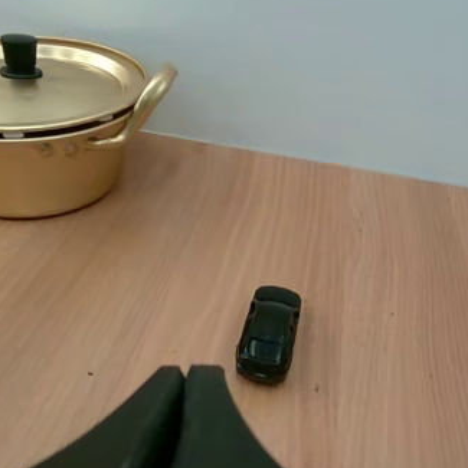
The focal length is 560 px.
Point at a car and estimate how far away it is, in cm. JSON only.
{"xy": [270, 334], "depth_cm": 28.1}
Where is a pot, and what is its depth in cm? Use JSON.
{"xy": [19, 123], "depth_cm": 32.2}
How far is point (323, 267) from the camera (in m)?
0.366
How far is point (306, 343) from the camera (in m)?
0.307
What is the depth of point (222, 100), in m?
0.472
